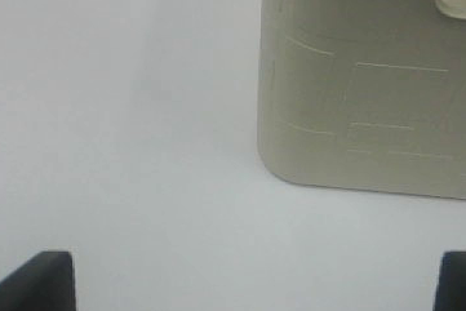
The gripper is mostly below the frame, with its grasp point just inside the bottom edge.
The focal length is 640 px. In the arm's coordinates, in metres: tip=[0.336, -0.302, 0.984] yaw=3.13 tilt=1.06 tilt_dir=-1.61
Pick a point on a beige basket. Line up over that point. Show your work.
Beige basket: pixel (422, 112)
Going straight down, the gripper lands: below the image
Gap right in the image ≈ 0.102 m
Gap up in the image ≈ 0.173 m
Image right, in the arm's axes = (cos(yaw), sin(yaw)) = (cos(3.13), sin(3.13)) = (-1.000, 0.012)
Image up, in the arm's axes = (-sin(yaw), cos(yaw)) = (-0.012, -1.000)
Move = gap right × image right + gap up × image up = 0.102 × (-1.000, 0.012) + 0.173 × (-0.012, -1.000) = (-0.104, -0.172) m
New position = tip + move = (0.336, -0.302) + (-0.104, -0.172) = (0.232, -0.474) m
Length of the move = √((-0.104)² + (-0.172)²) = 0.201 m
Lined up before the move (within 0.02 m)? 0.201 ≥ 0.02, so no
